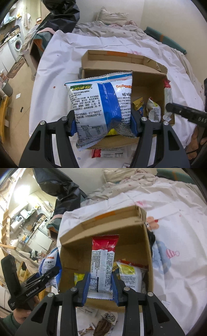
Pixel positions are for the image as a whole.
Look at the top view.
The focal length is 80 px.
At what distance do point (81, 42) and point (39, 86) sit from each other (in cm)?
42.3

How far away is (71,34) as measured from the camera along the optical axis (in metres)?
0.465

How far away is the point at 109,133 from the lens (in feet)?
0.632

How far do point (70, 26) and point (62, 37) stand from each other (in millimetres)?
172

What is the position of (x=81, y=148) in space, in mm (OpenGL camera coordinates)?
(-31, -90, -78)

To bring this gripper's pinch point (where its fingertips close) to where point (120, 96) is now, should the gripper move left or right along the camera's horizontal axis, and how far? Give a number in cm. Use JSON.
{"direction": "right", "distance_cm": 1.8}

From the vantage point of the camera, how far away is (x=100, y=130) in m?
0.075

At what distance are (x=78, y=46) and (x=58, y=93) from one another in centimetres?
34.1

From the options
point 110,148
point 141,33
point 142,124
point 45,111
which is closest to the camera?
point 142,124

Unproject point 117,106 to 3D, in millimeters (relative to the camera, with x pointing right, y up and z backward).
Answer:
(14, -25, -80)

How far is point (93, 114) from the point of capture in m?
0.074

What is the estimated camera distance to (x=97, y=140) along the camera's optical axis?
0.267 ft

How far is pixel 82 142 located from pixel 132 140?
0.448 feet

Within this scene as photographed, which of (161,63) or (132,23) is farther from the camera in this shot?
(132,23)

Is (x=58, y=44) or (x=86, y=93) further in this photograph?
(x=58, y=44)

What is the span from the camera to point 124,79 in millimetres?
107

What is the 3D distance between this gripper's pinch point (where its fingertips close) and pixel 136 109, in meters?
0.143

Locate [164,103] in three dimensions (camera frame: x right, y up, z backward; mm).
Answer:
(222, -77, -225)

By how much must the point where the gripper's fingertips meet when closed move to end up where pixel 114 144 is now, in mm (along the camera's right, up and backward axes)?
(23, -102, -7)

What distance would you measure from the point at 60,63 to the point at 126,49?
0.462 meters

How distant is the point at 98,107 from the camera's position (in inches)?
3.01

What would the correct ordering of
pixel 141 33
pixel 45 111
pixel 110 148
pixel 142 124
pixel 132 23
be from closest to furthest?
pixel 142 124
pixel 110 148
pixel 45 111
pixel 141 33
pixel 132 23

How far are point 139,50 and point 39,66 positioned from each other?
69.2 cm

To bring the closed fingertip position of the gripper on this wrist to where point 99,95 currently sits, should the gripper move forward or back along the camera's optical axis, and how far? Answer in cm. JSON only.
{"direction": "back", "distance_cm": 4.8}

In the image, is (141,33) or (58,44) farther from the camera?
(141,33)

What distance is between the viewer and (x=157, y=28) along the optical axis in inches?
37.72

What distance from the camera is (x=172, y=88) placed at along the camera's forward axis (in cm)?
33.4
